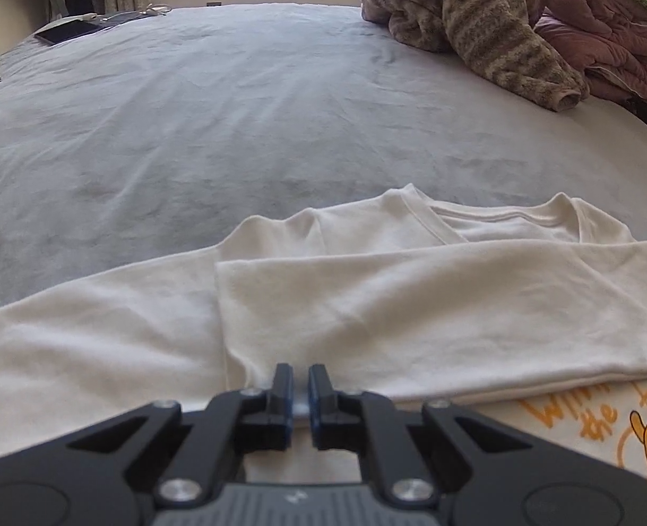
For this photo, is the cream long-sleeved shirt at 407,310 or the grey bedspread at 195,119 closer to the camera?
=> The cream long-sleeved shirt.
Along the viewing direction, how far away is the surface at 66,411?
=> About 132 mm.
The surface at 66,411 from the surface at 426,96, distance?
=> About 485 mm.
